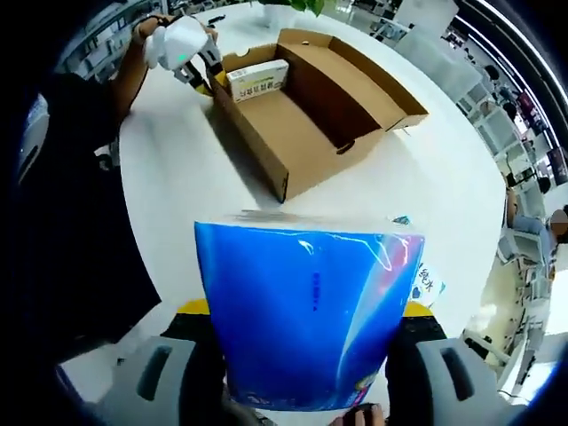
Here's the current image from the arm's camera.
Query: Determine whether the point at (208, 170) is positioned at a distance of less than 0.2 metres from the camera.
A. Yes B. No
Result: B
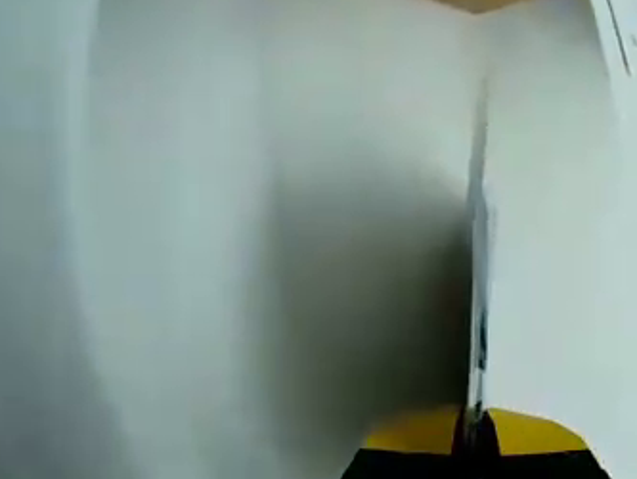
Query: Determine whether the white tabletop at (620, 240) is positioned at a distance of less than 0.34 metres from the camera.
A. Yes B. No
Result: A
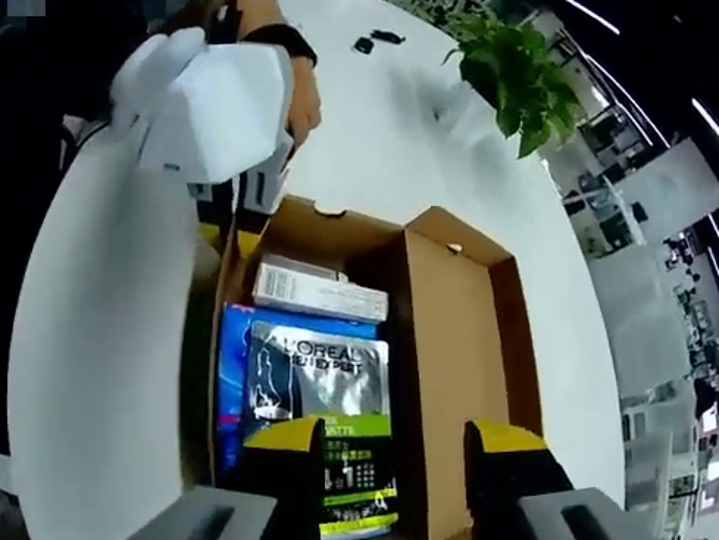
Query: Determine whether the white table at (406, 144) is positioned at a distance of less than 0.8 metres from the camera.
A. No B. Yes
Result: B
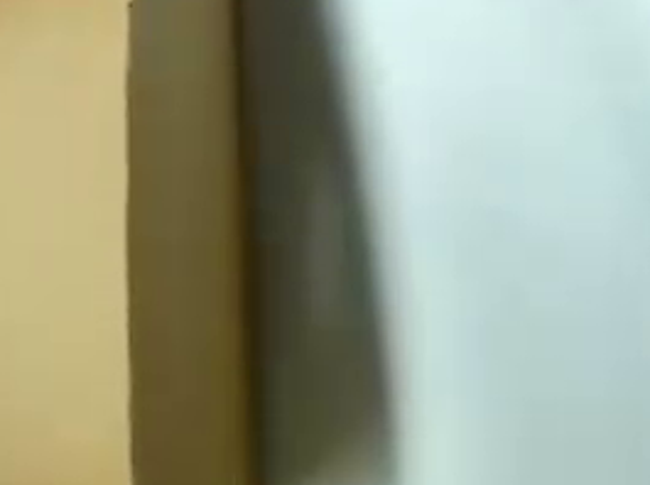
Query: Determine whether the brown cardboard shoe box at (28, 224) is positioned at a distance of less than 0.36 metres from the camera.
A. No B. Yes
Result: B
